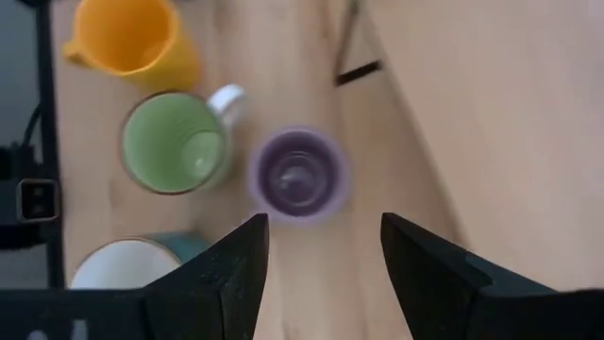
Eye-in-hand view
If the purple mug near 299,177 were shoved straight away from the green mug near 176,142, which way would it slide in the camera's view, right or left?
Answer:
Right.
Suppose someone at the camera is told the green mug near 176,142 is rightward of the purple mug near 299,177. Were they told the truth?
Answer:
No.
